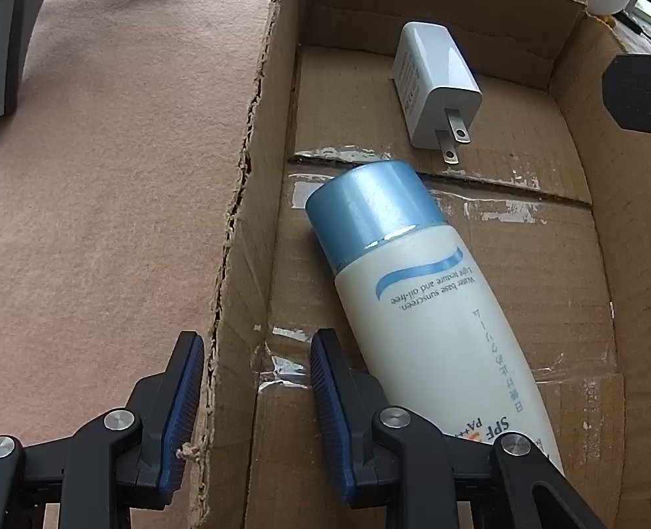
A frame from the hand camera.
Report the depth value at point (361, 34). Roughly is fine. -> roughly 19 cm
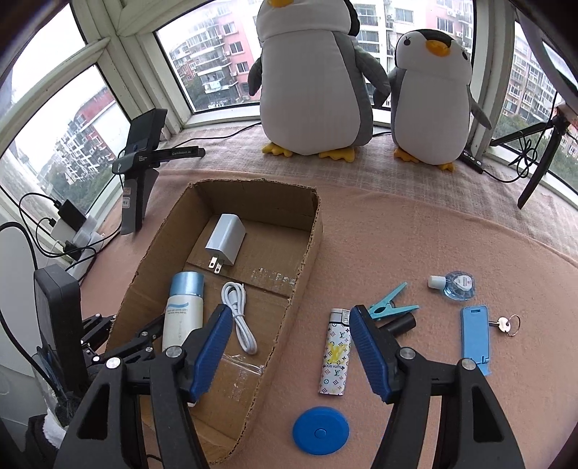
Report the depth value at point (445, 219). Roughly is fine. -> roughly 24 cm
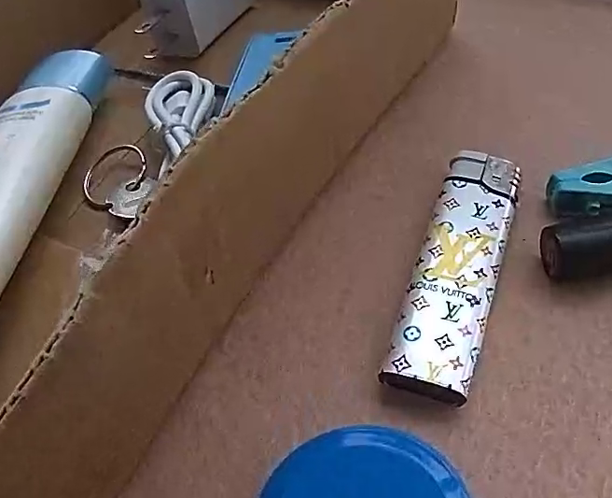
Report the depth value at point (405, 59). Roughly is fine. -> roughly 19 cm
